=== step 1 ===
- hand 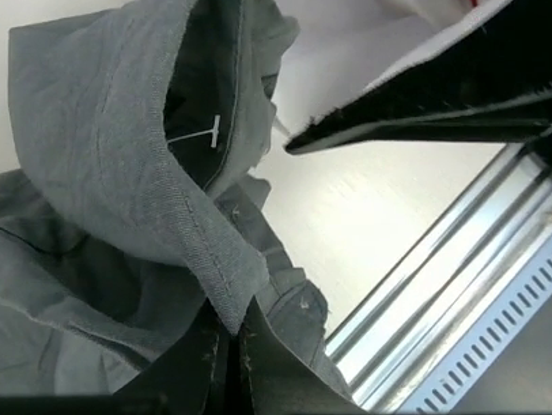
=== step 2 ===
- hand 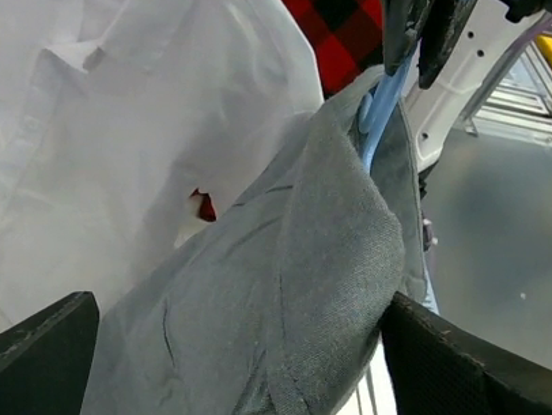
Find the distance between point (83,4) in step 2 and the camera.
Around 404 millimeters.

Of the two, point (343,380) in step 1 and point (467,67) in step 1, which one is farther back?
Point (343,380) in step 1.

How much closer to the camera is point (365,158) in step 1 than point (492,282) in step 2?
268 millimeters.

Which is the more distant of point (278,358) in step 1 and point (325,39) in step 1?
Point (325,39) in step 1.

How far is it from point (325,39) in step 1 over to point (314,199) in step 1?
Around 137 millimeters.

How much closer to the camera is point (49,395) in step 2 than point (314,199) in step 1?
362 millimeters.

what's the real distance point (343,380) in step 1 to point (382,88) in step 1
Around 364 millimeters.

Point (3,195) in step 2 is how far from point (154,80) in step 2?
Around 201 millimeters.

